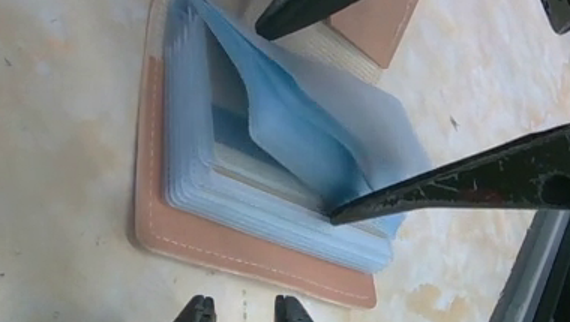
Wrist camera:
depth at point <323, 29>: 240 millimetres
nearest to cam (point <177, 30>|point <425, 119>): point <177, 30>
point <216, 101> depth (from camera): 175 millimetres
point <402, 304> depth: 259 millimetres
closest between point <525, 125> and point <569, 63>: point <525, 125>
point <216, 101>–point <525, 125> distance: 302 millimetres
